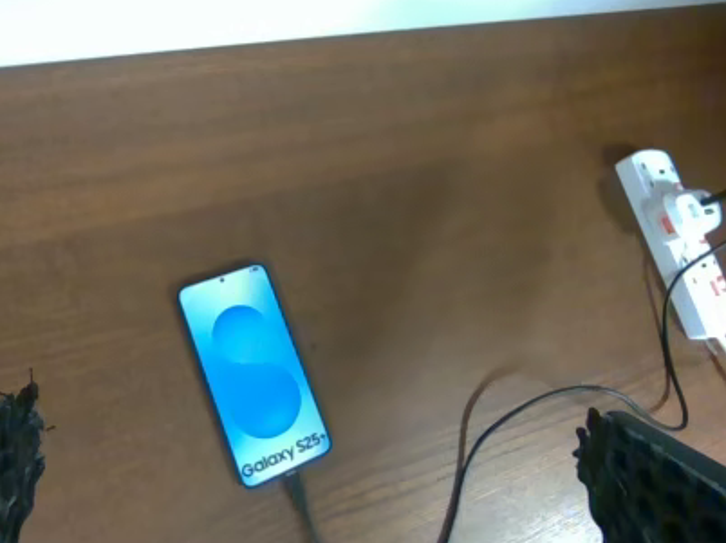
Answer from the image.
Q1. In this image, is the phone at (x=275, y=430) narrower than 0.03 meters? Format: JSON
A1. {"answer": false}

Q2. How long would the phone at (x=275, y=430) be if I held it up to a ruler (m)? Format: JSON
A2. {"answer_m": 0.16}

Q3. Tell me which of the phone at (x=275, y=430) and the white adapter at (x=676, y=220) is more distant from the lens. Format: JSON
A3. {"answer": "white adapter"}

